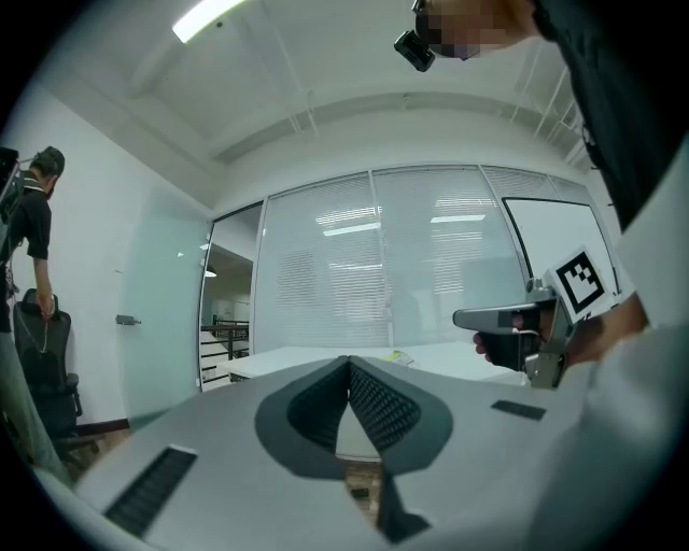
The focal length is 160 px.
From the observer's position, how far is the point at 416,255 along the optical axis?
104.4 cm

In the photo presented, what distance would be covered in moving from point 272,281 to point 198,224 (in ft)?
4.188

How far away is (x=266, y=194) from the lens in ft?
4.907

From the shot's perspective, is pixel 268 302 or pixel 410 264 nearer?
pixel 410 264

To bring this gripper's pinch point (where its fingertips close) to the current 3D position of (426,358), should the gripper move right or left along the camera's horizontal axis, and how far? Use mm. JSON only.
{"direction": "right", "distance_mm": 352}

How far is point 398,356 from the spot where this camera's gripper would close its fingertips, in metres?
0.584

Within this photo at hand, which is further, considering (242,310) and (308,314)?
(242,310)

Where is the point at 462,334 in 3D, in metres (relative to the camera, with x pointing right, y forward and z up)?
(0.741, 0.862, -0.371)

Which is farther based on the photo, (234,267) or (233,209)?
(234,267)

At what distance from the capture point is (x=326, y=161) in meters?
1.417

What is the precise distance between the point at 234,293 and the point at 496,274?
3.966 m

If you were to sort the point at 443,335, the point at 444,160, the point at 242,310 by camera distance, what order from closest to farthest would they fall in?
the point at 443,335 < the point at 444,160 < the point at 242,310

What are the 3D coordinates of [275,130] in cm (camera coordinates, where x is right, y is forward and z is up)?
(-90.6, 159.9, 188.7)

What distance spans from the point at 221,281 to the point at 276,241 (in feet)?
9.191

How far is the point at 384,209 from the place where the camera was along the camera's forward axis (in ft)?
3.851

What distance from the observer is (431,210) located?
1.087 metres

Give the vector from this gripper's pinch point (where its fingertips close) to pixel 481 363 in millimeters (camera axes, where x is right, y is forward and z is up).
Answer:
(477, 322, -258)

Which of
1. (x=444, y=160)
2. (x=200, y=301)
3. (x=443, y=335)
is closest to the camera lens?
(x=443, y=335)

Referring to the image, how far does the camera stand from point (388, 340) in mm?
964

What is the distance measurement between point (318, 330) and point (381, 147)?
5.671ft

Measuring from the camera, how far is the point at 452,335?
87.7 cm

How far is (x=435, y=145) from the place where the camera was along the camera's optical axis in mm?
1205

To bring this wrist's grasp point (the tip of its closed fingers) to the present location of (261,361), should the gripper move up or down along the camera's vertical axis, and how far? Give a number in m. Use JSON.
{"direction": "down", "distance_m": 0.368}

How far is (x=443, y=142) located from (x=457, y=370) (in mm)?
1906

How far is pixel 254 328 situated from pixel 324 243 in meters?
0.890

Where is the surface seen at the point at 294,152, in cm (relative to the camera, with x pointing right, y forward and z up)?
(-58.3, 157.6, 143.2)

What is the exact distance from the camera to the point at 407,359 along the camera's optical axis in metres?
0.534
